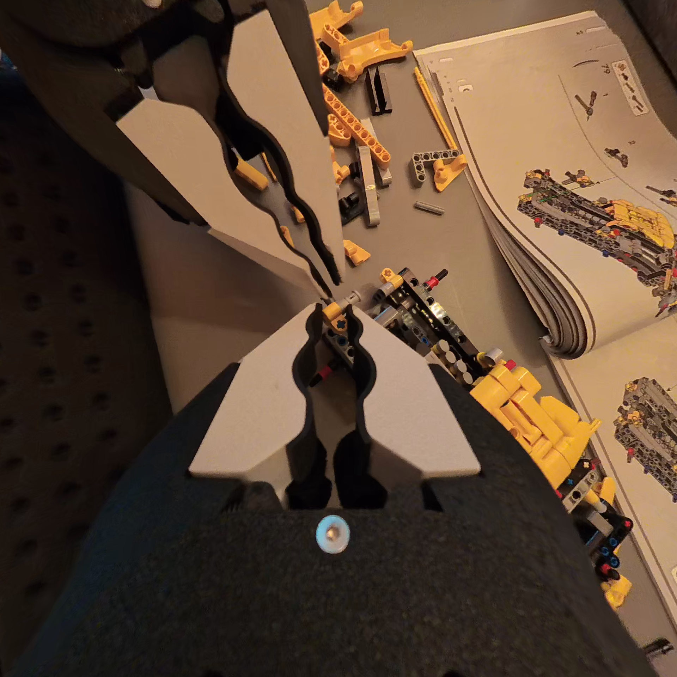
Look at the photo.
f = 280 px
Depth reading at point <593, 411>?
Approx. 213 mm
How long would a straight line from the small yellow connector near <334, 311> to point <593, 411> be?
Approx. 216 mm
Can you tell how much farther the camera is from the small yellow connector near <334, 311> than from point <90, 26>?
Approx. 61 mm
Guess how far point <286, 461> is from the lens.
Approx. 68 mm
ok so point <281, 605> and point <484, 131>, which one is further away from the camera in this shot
Point <484, 131>
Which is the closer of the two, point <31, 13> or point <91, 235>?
Point <31, 13>
